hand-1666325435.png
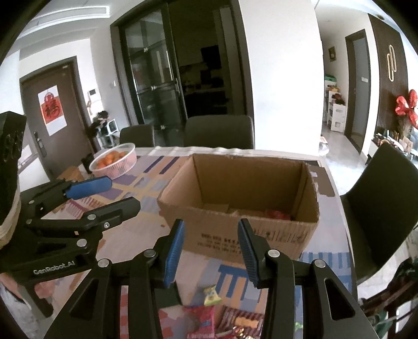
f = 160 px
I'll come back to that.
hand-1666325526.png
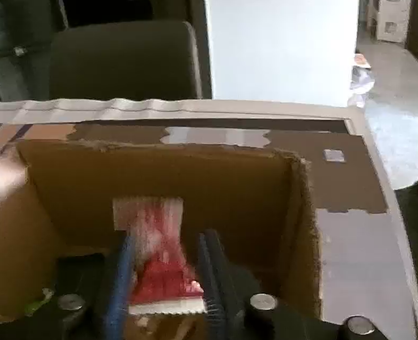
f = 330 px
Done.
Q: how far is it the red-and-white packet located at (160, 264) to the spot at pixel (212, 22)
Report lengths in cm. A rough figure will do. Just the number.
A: 123
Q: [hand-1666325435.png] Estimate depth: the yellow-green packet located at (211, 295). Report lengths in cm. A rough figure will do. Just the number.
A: 21
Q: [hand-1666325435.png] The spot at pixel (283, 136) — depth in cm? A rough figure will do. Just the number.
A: 124
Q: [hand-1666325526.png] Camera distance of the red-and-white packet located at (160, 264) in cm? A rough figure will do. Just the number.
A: 11
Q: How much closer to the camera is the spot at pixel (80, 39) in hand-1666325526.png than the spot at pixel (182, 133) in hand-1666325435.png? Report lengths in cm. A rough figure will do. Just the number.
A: 110
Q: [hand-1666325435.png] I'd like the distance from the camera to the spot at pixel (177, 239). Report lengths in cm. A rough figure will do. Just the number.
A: 9
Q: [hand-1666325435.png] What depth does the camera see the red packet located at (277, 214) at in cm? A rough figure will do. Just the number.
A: 31
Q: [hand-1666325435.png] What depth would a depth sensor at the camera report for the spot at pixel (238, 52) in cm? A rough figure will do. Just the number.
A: 99
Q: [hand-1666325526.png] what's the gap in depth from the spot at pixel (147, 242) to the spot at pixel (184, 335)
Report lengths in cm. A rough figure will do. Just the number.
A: 14
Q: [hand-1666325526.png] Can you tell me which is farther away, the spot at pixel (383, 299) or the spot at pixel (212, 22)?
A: spot at pixel (212, 22)
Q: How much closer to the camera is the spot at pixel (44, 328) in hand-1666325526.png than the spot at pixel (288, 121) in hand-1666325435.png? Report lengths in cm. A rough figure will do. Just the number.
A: 109
